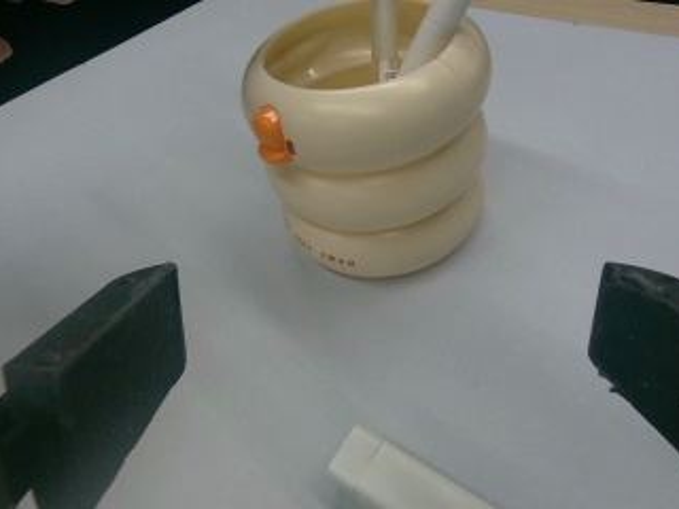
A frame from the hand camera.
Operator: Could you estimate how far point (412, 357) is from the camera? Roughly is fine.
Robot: 20 centimetres
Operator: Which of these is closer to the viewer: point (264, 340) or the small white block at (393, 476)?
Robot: The small white block at (393, 476)
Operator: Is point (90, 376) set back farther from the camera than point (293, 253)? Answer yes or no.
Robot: No
